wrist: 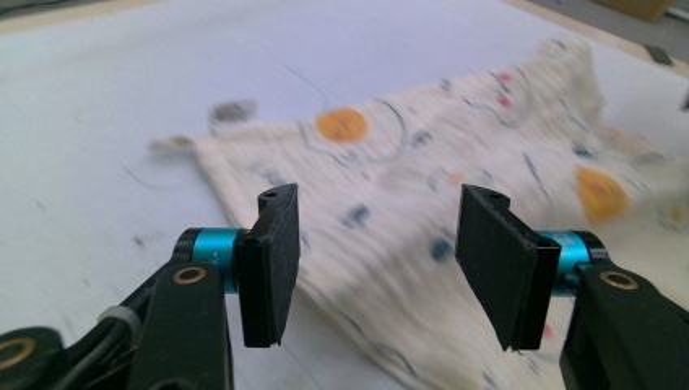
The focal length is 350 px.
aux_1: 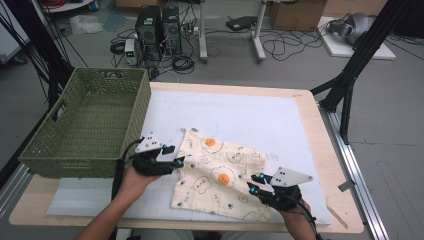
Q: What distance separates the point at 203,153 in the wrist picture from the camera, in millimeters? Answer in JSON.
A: {"result_mm": 218}
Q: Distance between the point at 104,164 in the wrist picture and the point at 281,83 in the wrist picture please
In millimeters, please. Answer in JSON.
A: {"result_mm": 135}
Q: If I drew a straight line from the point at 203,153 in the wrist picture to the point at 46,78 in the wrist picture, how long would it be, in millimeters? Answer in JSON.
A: {"result_mm": 140}
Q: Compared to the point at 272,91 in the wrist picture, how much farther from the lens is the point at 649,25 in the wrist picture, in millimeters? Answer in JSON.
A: {"result_mm": 2016}
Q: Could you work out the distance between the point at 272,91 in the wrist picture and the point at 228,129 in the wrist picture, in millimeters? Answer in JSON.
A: {"result_mm": 52}
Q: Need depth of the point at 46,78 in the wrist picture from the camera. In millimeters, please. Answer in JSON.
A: {"result_mm": 248}
